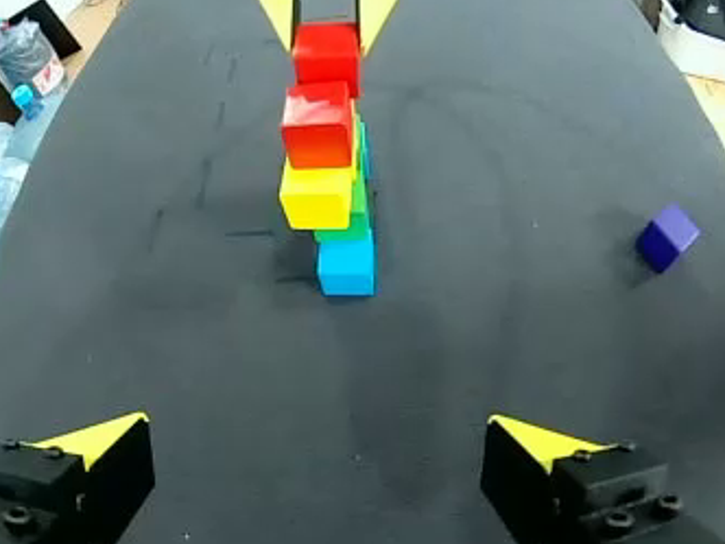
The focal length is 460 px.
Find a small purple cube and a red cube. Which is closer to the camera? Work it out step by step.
Small purple cube: pixel (671, 232), depth ≈ 23.2 cm
Red cube: pixel (317, 125), depth ≈ 19.9 cm
Compare the depths: 19.9 < 23.2
Answer: red cube
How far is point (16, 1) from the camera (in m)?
1.853
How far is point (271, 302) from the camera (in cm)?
29.1
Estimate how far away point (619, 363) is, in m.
0.230
